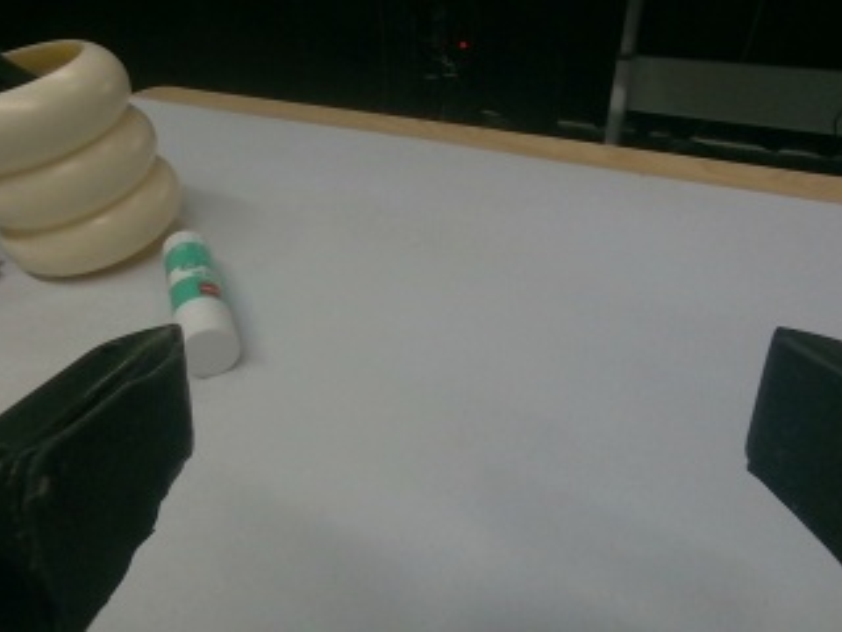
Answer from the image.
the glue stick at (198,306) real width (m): 0.022
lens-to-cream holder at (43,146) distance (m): 0.271
